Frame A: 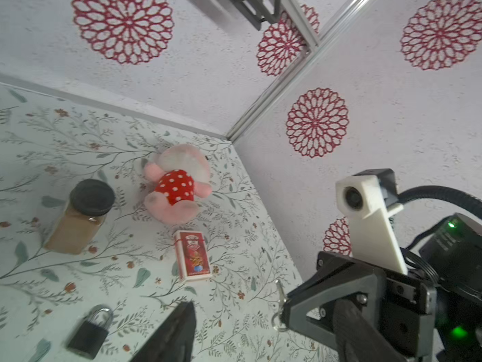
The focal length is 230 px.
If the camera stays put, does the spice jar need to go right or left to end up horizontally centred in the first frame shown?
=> right
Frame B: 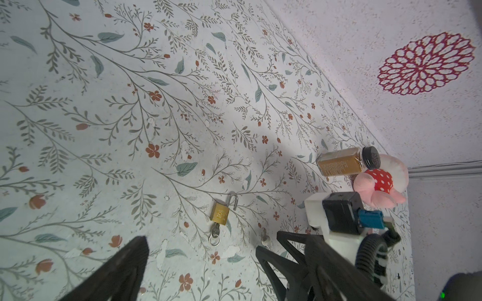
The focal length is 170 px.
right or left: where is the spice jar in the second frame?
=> right
